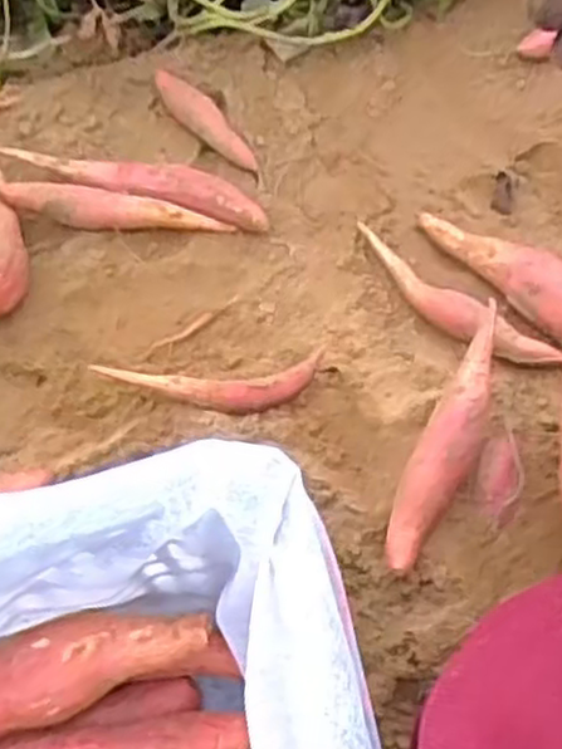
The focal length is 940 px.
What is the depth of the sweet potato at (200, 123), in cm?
84.4
